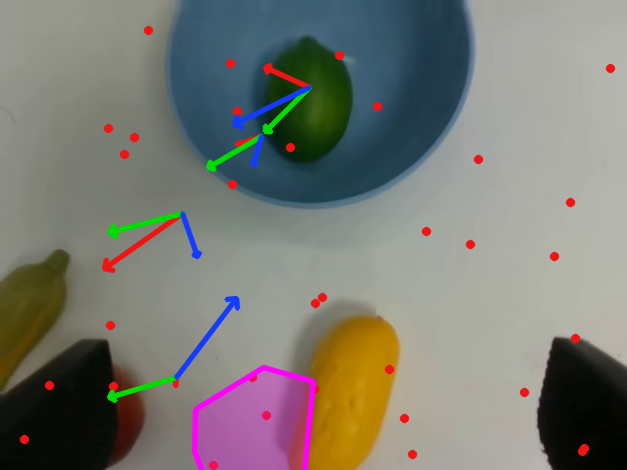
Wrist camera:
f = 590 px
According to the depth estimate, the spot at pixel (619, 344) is 40.3 centimeters from the camera.
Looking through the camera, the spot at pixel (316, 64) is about 37.4 centimeters away.
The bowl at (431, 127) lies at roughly 35.9 centimeters from the camera.
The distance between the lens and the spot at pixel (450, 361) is 41.2 centimeters.
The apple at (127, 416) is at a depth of 39.6 centimeters.
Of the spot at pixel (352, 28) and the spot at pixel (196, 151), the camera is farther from the spot at pixel (352, 28).
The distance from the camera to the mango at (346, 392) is 37.1 centimeters.
